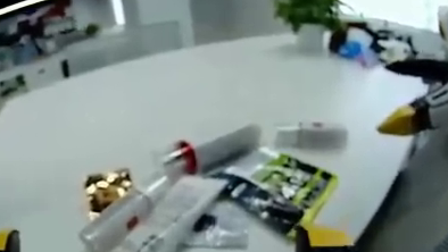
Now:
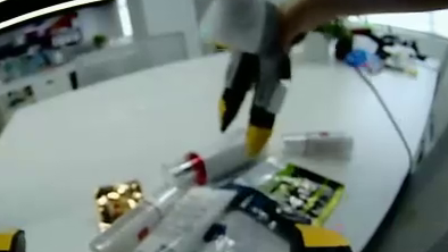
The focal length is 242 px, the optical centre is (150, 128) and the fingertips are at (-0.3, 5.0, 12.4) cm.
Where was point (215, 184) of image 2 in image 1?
[206, 173]
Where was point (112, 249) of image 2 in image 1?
[100, 239]
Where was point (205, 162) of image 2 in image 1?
[195, 151]
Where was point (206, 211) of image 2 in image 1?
[196, 201]
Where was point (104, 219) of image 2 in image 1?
[93, 208]
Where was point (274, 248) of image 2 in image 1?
[266, 239]
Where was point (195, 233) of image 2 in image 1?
[184, 223]
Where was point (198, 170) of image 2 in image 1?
[188, 159]
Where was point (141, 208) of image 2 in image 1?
[130, 197]
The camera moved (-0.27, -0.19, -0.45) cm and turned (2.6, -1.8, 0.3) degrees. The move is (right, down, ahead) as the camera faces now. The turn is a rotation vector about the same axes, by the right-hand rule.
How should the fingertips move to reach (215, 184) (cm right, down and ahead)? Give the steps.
Match in image 1: (206, 173)
Lens distortion: small
Without the rotation = (206, 173) rotated by (-2.6, 1.8, -0.3) degrees = (215, 185)
Parallax in y = 185 − 184 = 1 px, too small to triangulate
Depth ≈ 30.5 cm
Right of the camera ≈ 8.6 cm
Down from the camera ≈ 7.3 cm
From the fingertips = (right, down, depth) − fingertips = (8.6, 7.3, 30.5) − (-0.3, 5.0, 12.4) = (8.9, 2.3, 18.1) cm
If I closed now, would that point be between the fingertips? no
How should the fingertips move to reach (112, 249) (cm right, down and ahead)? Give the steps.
Match in image 1: (100, 239)
Lens distortion: too large to triangulate
Depth ≈ 21.4 cm
Right of the camera ≈ -3.7 cm
Down from the camera ≈ 11.8 cm
From the fingertips = (right, down, depth) − fingertips = (-3.7, 11.8, 21.4) − (-0.3, 5.0, 12.4) = (-3.4, 6.8, 9.0) cm
If I closed now, would that point be between the fingertips? no
